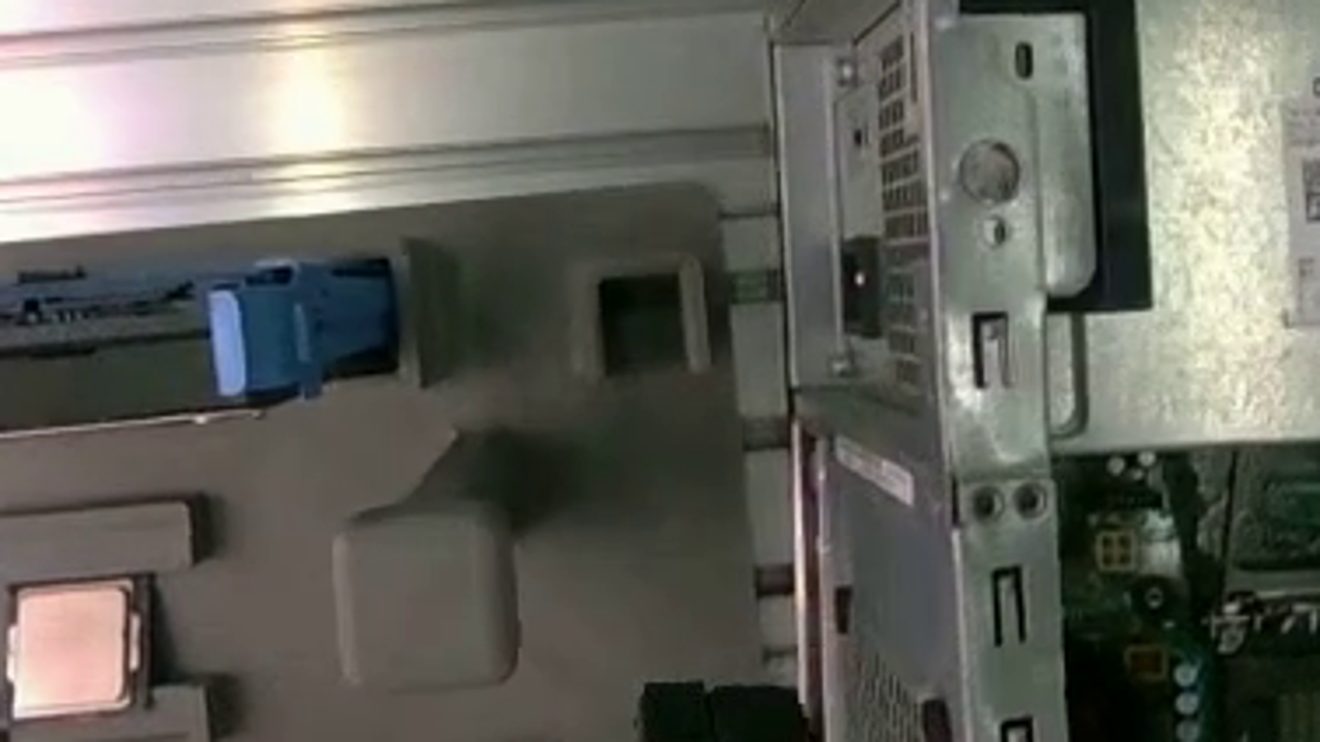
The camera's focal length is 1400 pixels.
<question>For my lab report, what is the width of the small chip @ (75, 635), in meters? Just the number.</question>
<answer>0.034</answer>
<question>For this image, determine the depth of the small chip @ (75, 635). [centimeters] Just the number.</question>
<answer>35.6</answer>
